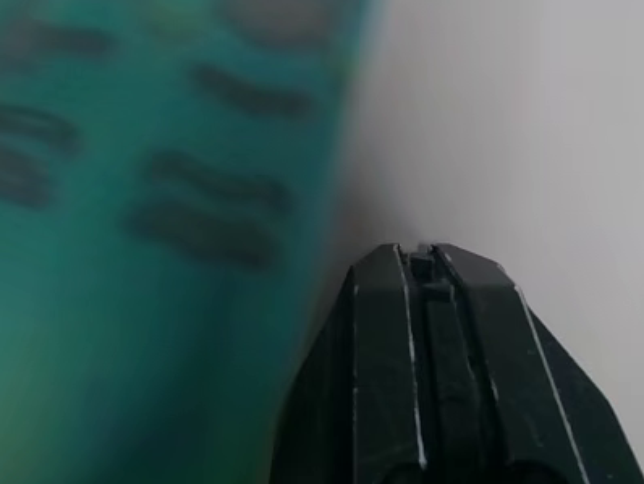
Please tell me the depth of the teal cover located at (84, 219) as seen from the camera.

8.2 centimetres.

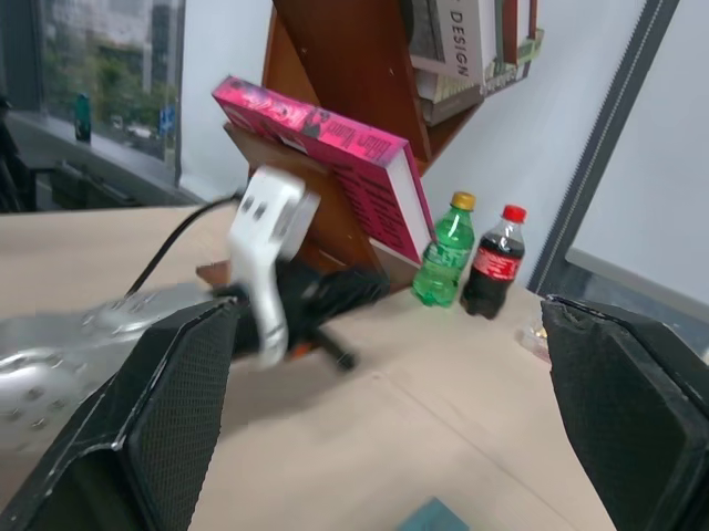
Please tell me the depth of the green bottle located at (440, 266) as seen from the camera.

57.3 centimetres.

